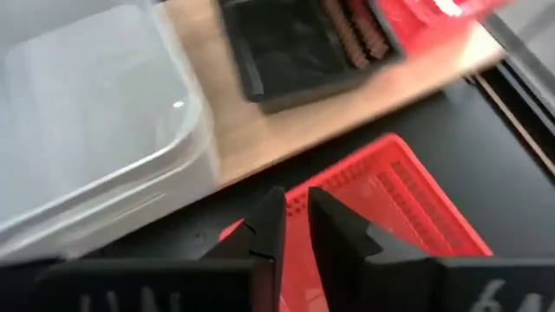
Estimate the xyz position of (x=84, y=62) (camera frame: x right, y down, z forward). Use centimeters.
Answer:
(-17.4, -8.4, 25.6)

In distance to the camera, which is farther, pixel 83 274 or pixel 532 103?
pixel 532 103

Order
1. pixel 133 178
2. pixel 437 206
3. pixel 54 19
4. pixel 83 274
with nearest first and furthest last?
pixel 83 274, pixel 133 178, pixel 437 206, pixel 54 19

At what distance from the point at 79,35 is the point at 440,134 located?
35.9cm

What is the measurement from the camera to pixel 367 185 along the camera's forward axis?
24.2 centimetres

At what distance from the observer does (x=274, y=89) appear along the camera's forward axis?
9.75 inches

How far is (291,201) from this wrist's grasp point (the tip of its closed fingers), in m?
0.102

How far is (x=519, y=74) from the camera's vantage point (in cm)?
27.6

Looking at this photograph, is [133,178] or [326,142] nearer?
[133,178]

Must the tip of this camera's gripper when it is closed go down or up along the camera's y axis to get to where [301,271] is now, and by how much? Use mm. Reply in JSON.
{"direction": "down", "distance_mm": 75}

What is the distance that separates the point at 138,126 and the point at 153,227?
0.087 metres

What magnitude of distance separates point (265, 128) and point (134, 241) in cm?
14.8

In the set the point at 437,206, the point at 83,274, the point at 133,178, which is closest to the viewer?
the point at 83,274

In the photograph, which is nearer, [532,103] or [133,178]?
[133,178]

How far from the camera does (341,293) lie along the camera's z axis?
74 millimetres

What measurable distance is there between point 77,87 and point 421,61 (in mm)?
305

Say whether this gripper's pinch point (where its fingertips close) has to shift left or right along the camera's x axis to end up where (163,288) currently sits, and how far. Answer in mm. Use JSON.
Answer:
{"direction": "left", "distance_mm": 25}

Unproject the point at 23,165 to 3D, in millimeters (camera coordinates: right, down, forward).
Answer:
(-196, 7, 218)

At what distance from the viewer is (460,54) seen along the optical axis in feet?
0.839

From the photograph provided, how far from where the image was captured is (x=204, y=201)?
255 millimetres

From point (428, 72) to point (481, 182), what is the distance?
114 mm

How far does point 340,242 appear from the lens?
0.240ft

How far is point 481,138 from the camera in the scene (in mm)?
275

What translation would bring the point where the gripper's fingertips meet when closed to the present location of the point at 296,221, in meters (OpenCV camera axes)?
(0.006, 0.037, 0.133)

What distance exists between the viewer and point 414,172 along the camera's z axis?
209 mm

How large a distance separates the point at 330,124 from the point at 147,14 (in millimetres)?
207

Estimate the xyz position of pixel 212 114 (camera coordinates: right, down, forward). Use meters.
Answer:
(-0.053, -0.034, 0.237)
